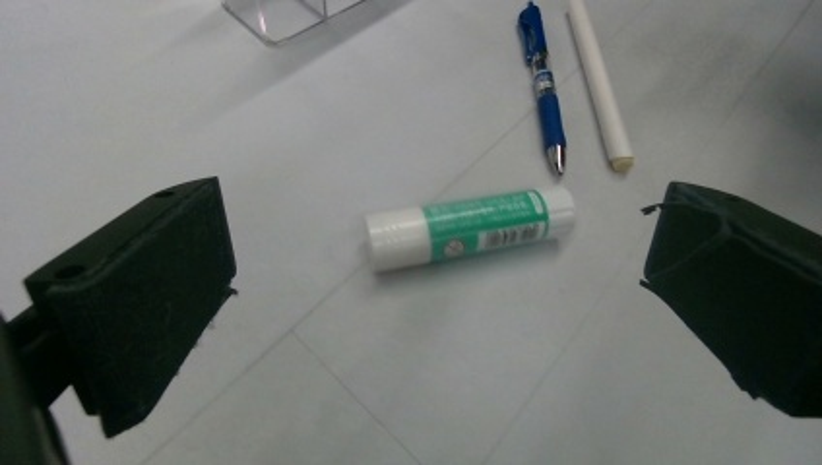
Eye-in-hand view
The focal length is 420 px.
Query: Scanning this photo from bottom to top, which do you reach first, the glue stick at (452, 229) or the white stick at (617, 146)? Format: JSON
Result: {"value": "the glue stick"}
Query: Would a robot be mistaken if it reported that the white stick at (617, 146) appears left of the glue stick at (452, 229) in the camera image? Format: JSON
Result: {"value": "yes"}
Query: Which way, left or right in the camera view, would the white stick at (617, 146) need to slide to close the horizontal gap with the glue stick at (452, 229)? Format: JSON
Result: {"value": "left"}
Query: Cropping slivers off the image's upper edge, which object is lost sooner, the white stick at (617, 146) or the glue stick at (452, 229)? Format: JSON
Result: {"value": "the white stick"}
